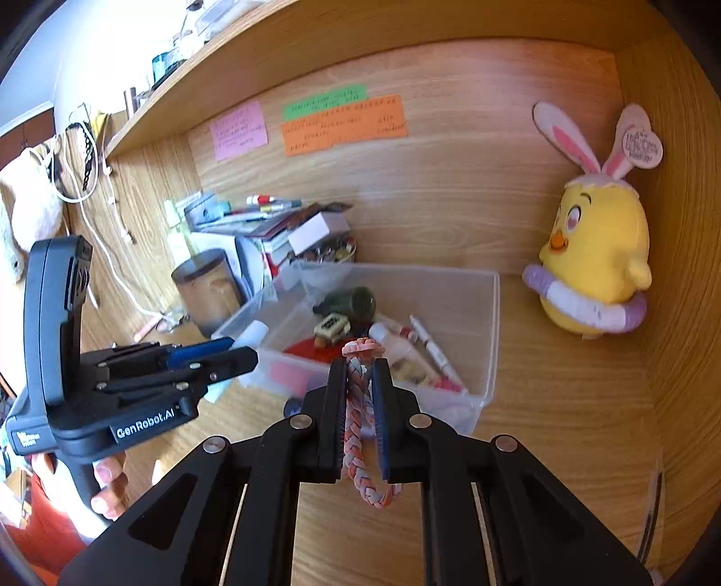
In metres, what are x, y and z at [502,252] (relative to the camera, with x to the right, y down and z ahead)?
(0.219, -0.071, 0.370)

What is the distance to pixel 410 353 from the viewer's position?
272 millimetres

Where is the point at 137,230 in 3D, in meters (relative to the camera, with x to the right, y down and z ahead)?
(-0.425, -0.135, 0.408)

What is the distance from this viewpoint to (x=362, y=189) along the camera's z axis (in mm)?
409

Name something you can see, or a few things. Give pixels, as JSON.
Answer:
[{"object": "small pink charm", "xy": [361, 419]}]

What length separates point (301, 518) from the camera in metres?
0.165

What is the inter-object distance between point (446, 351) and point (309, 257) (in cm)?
24.1

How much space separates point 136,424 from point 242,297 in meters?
0.344

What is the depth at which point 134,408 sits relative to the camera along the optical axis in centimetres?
8.8

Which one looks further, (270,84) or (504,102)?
(270,84)

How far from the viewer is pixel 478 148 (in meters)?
0.303

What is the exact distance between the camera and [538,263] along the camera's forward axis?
1.152ft

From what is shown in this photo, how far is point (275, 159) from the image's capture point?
0.433 meters

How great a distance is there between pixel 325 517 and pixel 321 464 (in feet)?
0.515

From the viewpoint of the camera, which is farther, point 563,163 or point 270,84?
point 270,84

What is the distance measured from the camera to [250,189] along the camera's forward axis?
0.491m

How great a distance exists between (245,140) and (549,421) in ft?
1.982

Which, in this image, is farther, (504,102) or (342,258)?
(342,258)
